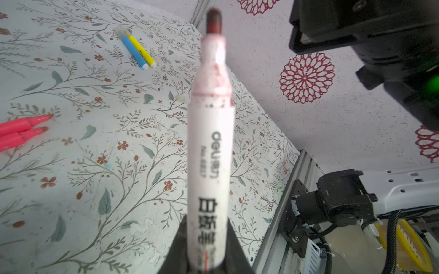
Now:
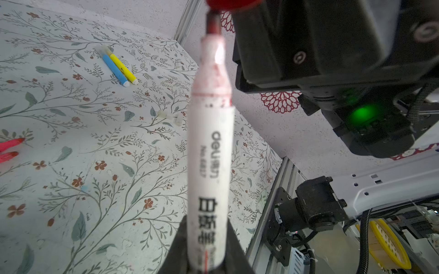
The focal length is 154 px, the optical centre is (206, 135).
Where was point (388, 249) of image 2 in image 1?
[409, 251]
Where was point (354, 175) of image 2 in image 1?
[389, 171]
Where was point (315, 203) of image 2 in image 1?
[338, 197]
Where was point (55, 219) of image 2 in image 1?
[83, 193]
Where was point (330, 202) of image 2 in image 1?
[357, 195]
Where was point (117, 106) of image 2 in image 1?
[137, 89]
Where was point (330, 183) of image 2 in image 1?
[360, 176]
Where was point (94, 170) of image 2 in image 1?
[117, 149]
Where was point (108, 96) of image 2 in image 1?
[127, 78]
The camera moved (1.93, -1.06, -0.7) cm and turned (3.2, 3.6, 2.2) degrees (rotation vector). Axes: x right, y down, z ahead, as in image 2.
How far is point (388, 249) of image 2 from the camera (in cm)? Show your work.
In image 1: (409, 251)
Lens distortion: small, but non-square pixels can throw off triangulation
Estimated depth ≈ 51.9 cm
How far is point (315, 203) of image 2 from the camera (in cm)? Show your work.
In image 1: (338, 197)
Lens distortion: small
Corrected for the turn = (338, 197) rotated by (-3.2, -3.6, -2.2) degrees = (327, 199)
Shift in x = 327 − 315 = 12 px
Pixels from centre = 327 − 206 = 121 px
Depth = (focal length × move right − pixels from centre × move ahead) / shift = (154 × 1.93 − 121 × (-0.7)) / 12 = (297.22 − (-84.7)) / 12 = 381.92 / 12 = 31.8 cm
